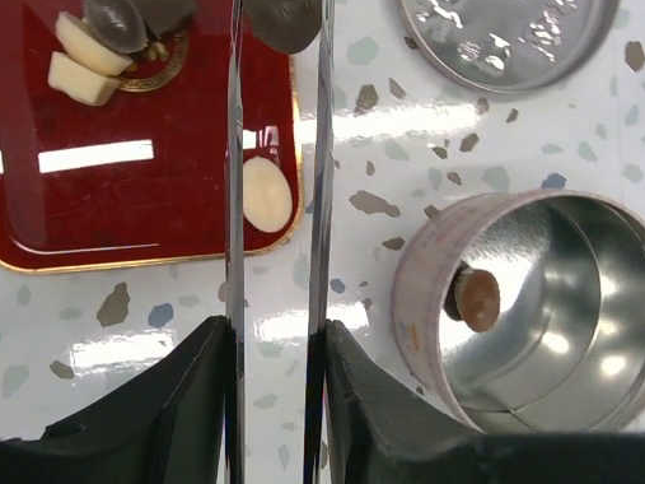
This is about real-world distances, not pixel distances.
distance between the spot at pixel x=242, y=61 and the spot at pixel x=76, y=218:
12.4 cm.
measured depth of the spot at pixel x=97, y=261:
25.0 cm.
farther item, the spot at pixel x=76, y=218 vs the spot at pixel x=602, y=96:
The spot at pixel x=602, y=96.
